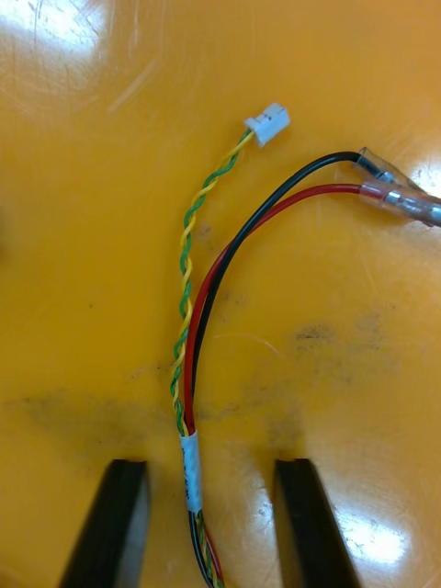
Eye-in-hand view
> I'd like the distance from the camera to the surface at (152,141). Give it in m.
It's roughly 0.08 m from the lens.
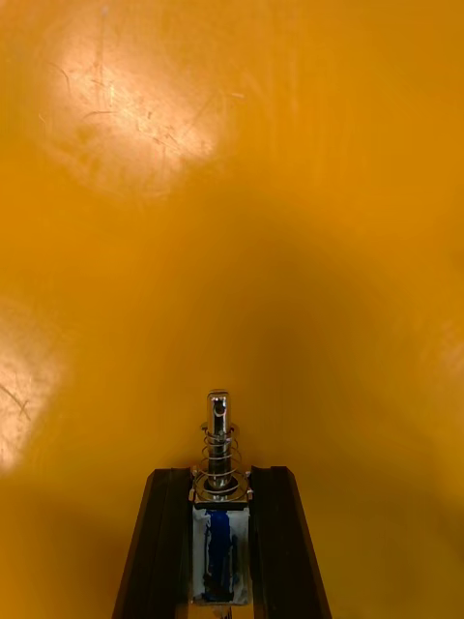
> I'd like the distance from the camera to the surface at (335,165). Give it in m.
It's roughly 0.09 m from the lens.
